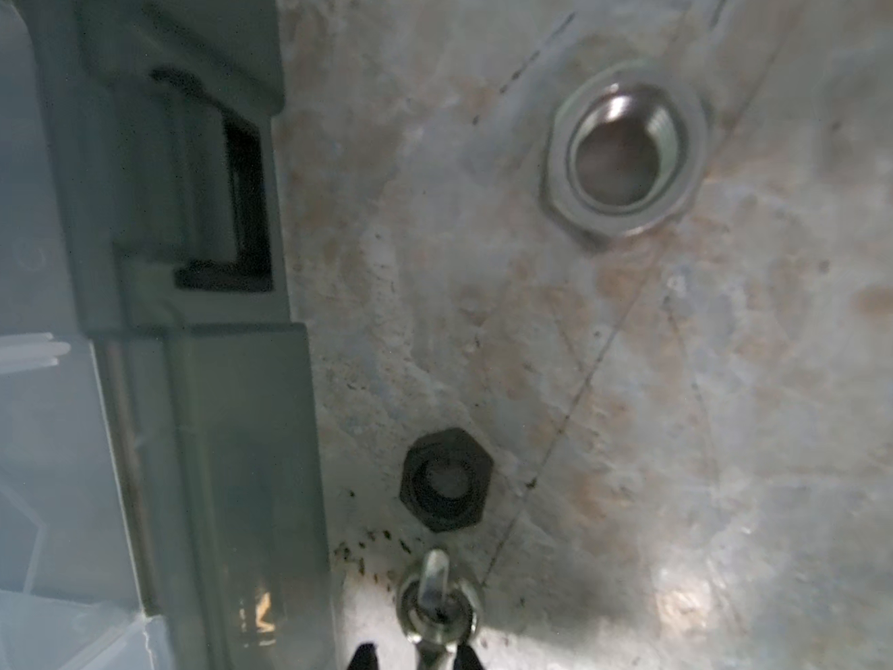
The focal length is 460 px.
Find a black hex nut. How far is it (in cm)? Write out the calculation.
Pixel: (446, 473)
Opposite edges: (434, 531), (456, 428)
Apparent span = √((456 − 434)² + (531 − 428)²) = 105 px
Real span ≈ 2.1 cm
Distance from the camera = focal length × real span / apparent span = 460 × 2.1 / 105 = 9.2 cm
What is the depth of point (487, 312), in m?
0.09
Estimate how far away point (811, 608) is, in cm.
8.7
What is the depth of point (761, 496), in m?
0.09
